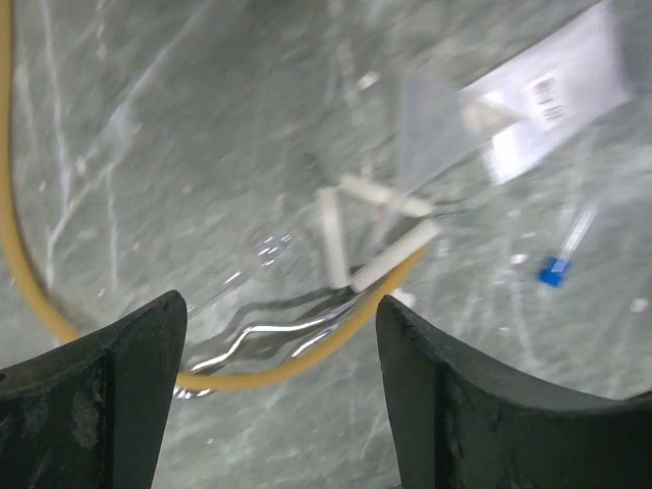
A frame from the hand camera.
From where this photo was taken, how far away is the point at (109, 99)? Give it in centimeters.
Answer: 19.4
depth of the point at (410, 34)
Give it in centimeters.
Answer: 22.4
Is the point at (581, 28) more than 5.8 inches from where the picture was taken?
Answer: yes
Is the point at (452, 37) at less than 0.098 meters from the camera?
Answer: no
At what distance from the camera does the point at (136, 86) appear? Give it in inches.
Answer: 7.7
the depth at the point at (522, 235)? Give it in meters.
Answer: 0.272
